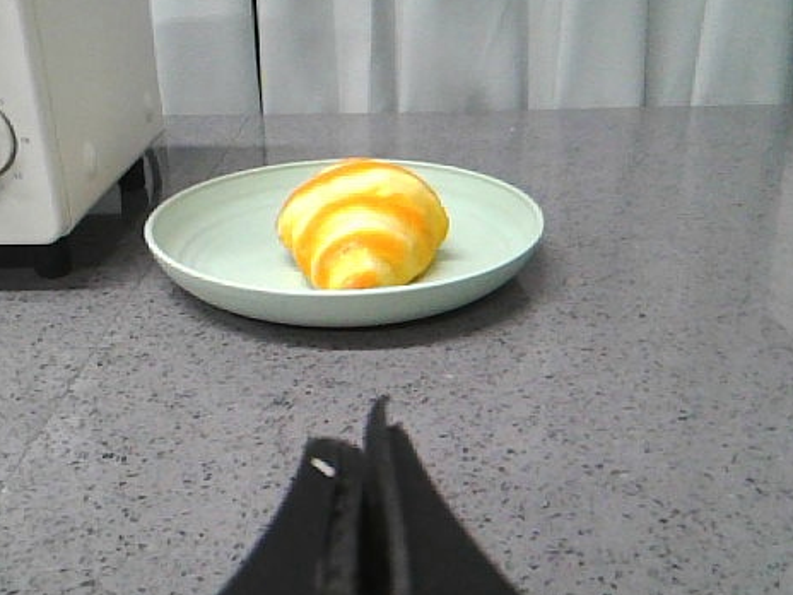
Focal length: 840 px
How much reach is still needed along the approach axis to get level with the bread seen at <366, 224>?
That'd be 10.3 inches.
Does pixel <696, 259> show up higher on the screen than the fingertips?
Yes.
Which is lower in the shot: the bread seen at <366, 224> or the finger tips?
The finger tips are lower in the shot.
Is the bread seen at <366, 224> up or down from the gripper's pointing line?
It's down.
